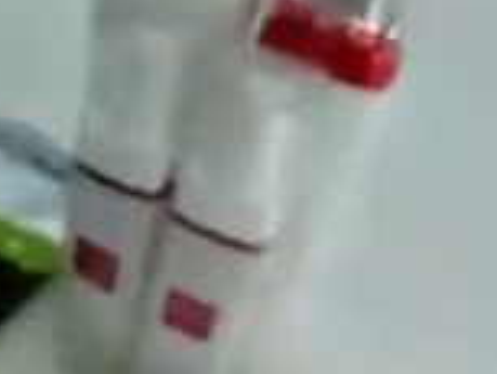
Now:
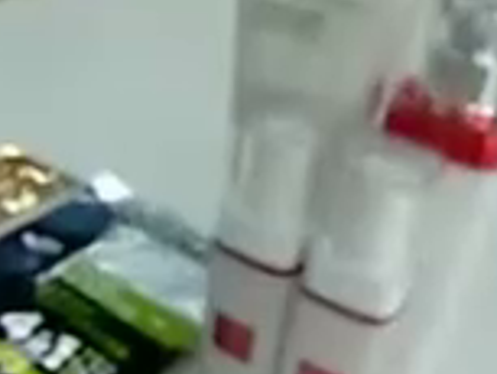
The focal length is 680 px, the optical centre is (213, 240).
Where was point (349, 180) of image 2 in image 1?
[223, 97]
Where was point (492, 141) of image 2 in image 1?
[377, 58]
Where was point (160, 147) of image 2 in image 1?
[18, 65]
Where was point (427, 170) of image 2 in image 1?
[307, 88]
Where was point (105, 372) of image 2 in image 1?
out of view
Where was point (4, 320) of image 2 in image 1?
out of view
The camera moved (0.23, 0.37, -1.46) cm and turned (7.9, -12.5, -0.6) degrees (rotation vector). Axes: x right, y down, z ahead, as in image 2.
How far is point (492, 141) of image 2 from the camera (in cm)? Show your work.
Same point in image 1: (377, 58)
Lens distortion: too large to triangulate
Estimated depth ≈ 17.3 cm
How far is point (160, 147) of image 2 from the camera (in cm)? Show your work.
Same point in image 1: (18, 65)
Lens distortion: too large to triangulate
Estimated depth ≈ 42.5 cm
